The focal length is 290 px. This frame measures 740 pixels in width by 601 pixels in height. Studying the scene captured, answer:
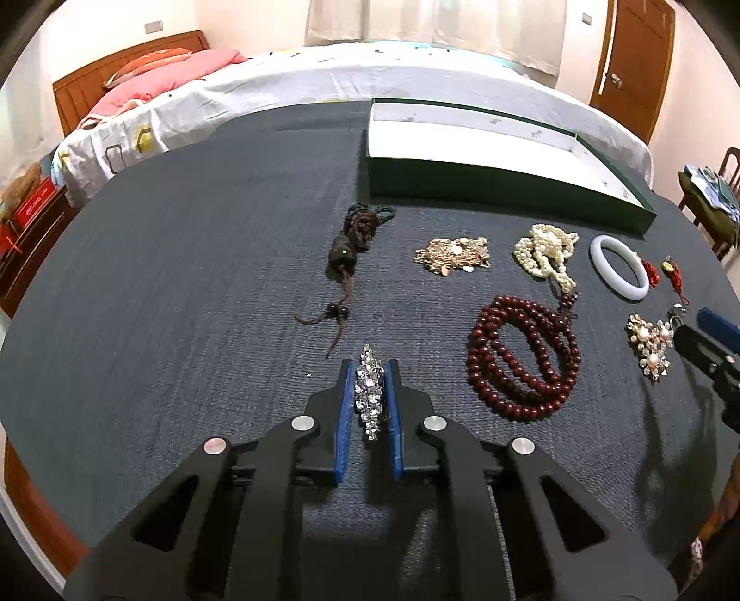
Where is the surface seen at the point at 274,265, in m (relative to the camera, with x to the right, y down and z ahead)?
(-0.060, -0.021, 0.171)

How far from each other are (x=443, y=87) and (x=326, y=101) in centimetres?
23.8

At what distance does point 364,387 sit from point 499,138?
37.3 cm

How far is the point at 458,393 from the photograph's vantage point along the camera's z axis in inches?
4.85

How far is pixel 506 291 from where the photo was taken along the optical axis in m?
0.16

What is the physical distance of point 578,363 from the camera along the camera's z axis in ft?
0.41

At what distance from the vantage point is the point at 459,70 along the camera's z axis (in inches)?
16.26

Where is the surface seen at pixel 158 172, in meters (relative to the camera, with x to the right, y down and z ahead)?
(-0.293, -0.175, 0.285)

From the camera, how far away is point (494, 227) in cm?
19.7

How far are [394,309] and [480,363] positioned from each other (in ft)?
0.17

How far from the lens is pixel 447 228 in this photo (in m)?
0.19

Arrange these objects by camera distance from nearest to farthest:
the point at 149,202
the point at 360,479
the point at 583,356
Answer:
1. the point at 360,479
2. the point at 583,356
3. the point at 149,202

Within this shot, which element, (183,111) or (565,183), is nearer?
(565,183)

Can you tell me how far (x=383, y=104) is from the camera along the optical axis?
1.039 feet

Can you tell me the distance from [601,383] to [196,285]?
258mm

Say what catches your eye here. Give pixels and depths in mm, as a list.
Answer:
- crystal brooch (368,396): 117 mm

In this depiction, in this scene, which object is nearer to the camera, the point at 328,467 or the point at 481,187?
the point at 328,467

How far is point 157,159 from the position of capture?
31.9 cm
